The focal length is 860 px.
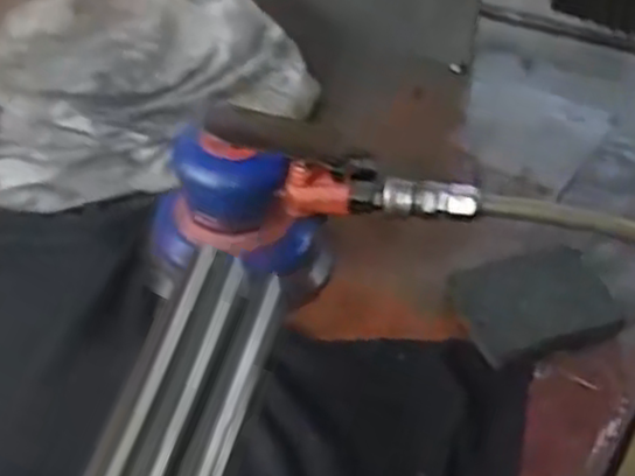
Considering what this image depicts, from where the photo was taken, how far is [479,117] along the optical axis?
64.2cm

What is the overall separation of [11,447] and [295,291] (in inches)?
7.23

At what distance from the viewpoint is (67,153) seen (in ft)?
1.954

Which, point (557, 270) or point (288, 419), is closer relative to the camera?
point (288, 419)

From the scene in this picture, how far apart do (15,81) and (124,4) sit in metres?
0.106

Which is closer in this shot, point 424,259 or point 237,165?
point 237,165

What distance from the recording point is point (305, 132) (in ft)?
1.649

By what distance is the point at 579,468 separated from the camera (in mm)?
427

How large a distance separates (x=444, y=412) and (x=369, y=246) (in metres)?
0.134

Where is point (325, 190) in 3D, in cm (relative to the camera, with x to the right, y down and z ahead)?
(0.4, -2.7, 48.1)

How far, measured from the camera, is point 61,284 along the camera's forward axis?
52.1 cm

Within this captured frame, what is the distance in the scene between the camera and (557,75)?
6.530ft

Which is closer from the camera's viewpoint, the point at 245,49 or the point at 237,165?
the point at 237,165

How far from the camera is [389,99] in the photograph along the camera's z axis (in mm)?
676

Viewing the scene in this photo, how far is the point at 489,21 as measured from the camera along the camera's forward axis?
6.065 feet

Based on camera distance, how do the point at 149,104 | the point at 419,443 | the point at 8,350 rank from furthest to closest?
the point at 149,104, the point at 8,350, the point at 419,443

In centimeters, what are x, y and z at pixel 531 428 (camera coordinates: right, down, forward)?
(11.1, 9.9, 44.2)

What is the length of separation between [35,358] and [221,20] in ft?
0.929

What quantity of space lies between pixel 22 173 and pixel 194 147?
0.552 ft

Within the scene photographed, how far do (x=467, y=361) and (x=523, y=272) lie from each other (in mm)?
74

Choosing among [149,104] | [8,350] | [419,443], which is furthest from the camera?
[149,104]

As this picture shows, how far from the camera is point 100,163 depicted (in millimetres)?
584

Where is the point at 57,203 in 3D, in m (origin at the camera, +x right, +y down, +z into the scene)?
(-0.167, -0.022, 0.556)
